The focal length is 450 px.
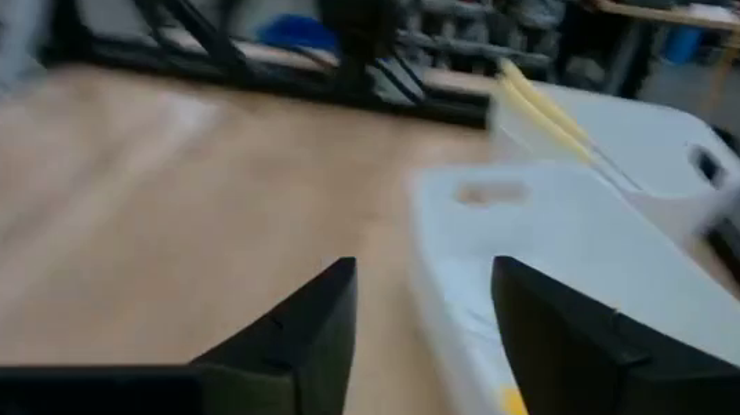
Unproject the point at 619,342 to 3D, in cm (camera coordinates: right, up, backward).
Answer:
(3.6, -1.9, -6.3)

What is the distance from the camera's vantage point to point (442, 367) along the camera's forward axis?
26.9 centimetres

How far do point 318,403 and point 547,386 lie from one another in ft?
0.13

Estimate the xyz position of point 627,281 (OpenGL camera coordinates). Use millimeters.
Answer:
(157, -45, -269)

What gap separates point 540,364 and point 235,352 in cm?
5.3

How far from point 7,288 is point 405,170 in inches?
13.05

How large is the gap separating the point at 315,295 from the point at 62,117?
1.687ft

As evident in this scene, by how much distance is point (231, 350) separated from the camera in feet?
0.21

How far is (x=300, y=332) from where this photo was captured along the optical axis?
6.8cm

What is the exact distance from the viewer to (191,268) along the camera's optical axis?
1.047 feet

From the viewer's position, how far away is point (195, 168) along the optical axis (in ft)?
1.39

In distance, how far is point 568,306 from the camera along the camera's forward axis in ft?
0.25

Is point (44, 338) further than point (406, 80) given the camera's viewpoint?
No

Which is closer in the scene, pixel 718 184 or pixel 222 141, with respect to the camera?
pixel 718 184

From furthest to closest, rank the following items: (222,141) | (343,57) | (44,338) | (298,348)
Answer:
(343,57) → (222,141) → (44,338) → (298,348)

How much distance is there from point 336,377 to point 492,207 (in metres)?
0.25

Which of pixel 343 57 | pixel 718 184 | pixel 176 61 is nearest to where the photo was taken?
pixel 718 184

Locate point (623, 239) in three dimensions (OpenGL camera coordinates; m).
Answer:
(0.157, -0.020, -0.273)

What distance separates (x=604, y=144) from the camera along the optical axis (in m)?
0.41

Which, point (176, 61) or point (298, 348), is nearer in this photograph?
point (298, 348)

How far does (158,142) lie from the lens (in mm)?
454

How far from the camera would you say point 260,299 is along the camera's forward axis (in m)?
0.30

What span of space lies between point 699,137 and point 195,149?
481 mm
